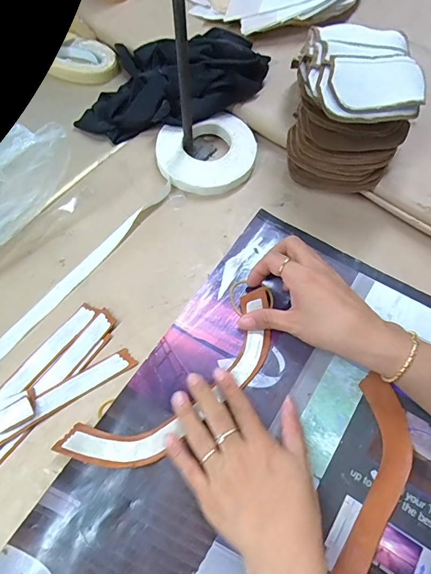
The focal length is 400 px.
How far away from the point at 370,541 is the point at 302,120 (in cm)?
38.5

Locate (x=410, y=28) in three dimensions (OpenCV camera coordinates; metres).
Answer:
(0.267, -0.353, 0.553)

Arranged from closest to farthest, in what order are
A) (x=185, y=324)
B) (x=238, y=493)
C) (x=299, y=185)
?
(x=238, y=493) → (x=185, y=324) → (x=299, y=185)

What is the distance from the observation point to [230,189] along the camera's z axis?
46.8cm

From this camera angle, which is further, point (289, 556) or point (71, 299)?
point (71, 299)

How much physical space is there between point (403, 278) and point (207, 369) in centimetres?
22.5

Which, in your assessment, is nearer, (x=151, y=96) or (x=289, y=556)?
(x=289, y=556)

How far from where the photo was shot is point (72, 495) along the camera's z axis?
1.096 ft

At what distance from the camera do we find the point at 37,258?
1.421ft

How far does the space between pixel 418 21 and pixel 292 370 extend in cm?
51.2

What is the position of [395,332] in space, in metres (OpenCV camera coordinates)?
(0.152, 0.038, 0.340)

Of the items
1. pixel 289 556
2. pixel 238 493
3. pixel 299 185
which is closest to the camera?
pixel 289 556

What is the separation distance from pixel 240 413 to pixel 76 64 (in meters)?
0.504

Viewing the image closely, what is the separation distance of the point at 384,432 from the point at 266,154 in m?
0.335

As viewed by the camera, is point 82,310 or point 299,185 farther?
point 299,185

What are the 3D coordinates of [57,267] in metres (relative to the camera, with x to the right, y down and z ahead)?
(-0.167, -0.021, 0.429)

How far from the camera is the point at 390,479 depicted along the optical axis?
336 mm

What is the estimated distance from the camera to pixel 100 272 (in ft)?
1.376

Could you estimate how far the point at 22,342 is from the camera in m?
0.391

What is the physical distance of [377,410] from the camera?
1.188ft

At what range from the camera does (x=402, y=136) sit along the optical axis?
1.336 ft

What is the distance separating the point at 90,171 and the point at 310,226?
10.57 inches

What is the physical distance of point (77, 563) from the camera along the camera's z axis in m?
0.314
